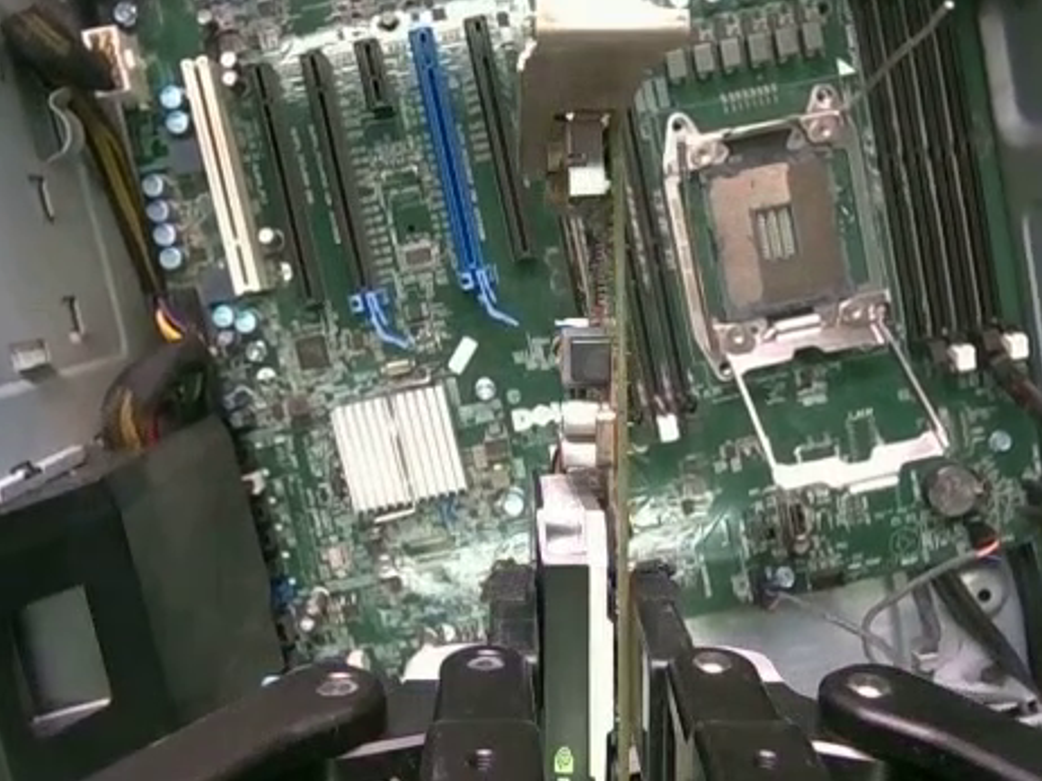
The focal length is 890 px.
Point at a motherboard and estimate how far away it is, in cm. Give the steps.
Location: (393, 283)
Edge pixels: (204, 318), (995, 155)
Size in the image = sqrt((995 - 204)^2 + (318 - 155)^2) = 808 px
Actual size ≈ 30.9 cm
Depth = focal length * actual size / size in the image = 890 * 30.9 / 808 = 34.0 cm
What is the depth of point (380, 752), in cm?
9.5
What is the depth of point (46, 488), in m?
0.227
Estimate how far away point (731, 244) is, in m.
0.340
